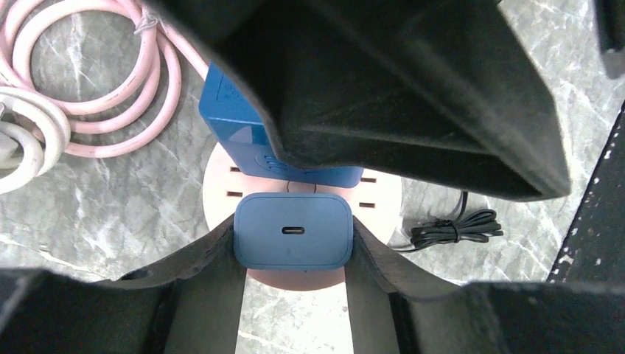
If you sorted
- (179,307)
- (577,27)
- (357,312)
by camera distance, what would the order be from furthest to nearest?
(577,27), (357,312), (179,307)

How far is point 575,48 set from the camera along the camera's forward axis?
226 millimetres

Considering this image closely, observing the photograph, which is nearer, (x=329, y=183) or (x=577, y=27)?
(x=329, y=183)

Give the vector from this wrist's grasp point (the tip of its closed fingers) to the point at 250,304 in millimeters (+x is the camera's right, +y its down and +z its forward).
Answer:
(-34, 64, 55)

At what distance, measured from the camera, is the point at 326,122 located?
70 mm

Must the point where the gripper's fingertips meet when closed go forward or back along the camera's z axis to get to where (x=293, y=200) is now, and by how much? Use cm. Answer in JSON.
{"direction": "back", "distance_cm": 3.4}

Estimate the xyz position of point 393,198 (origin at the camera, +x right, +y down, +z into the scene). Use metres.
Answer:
(0.041, 0.010, 0.159)

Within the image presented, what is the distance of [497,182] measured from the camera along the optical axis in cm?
6.2

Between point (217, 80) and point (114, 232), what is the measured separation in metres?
0.141

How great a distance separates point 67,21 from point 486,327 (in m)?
0.250

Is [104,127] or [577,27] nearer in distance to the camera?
[104,127]

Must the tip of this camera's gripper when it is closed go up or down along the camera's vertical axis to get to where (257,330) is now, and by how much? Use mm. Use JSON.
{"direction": "down", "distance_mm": 81}

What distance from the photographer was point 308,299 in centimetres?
20.8

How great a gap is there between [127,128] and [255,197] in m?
0.127

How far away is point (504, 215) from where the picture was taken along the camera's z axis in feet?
0.730

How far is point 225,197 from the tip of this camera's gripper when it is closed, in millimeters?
38

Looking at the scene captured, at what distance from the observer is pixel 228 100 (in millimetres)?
105

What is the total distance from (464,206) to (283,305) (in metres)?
0.138

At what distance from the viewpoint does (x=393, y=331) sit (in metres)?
0.058

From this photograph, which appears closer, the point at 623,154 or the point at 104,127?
the point at 104,127

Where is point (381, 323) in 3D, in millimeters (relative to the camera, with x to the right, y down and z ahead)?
(15, 31, 68)

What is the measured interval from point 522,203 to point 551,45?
114 millimetres

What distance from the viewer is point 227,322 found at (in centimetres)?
9.9

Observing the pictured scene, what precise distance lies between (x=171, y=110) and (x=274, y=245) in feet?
0.418

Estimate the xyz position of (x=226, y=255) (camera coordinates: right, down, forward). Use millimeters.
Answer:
(-26, 23, 97)

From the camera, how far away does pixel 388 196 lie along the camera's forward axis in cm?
15.8

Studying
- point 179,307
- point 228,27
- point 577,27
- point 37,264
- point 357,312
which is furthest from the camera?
point 577,27
